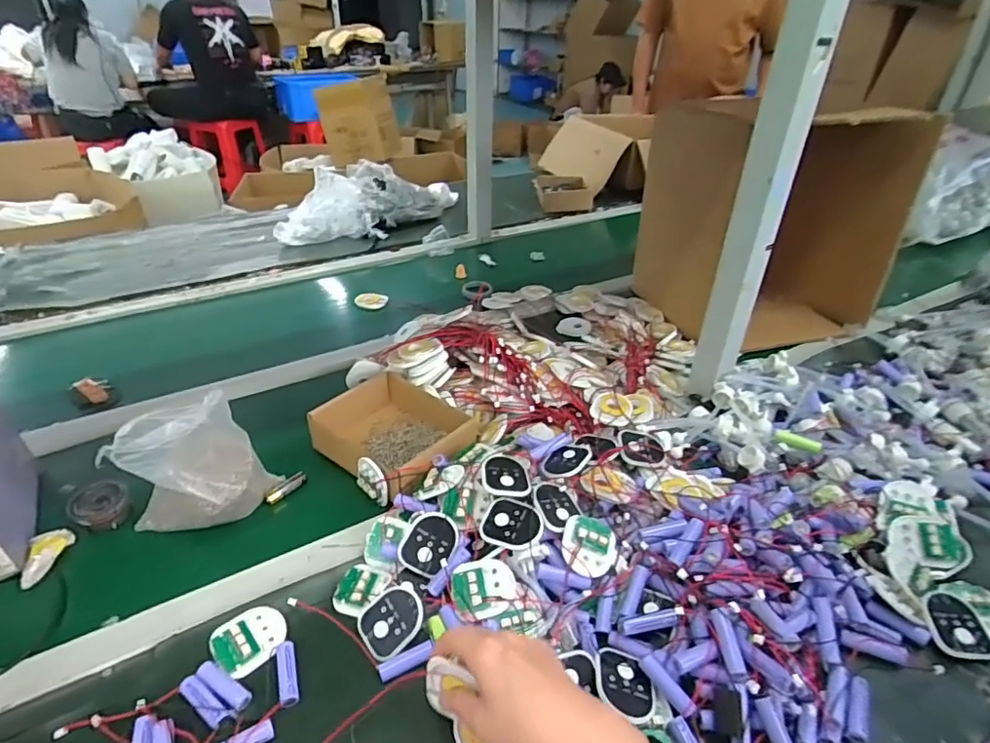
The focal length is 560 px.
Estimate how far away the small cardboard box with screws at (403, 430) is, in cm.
69.1
